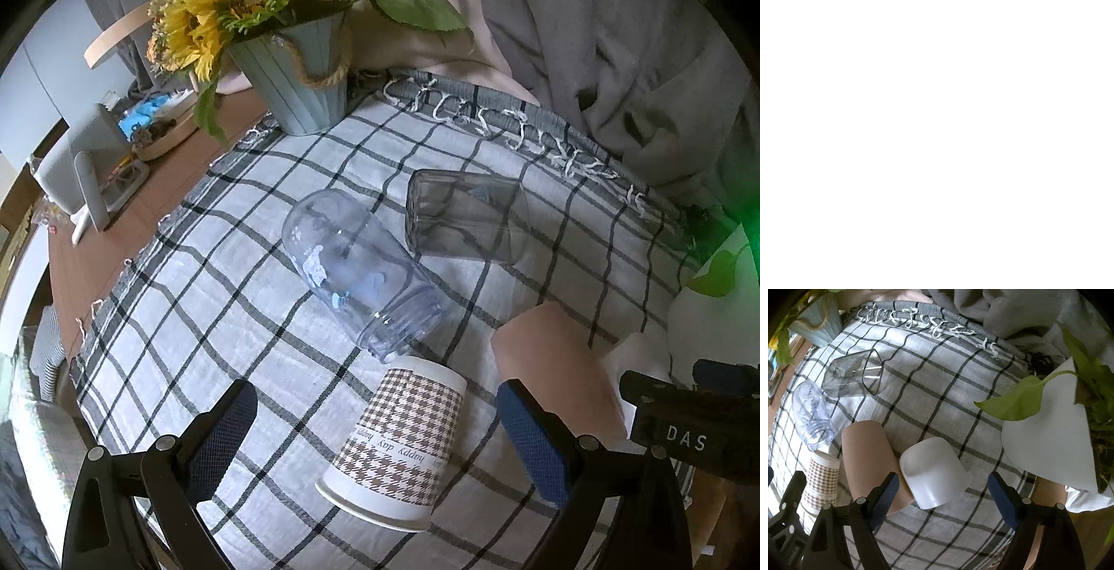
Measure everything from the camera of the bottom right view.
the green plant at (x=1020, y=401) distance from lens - 7.9cm.
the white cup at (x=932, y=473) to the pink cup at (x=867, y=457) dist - 6.9cm.
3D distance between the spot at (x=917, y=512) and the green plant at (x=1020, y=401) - 19.1cm.
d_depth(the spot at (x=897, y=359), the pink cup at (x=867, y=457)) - 7.7cm.
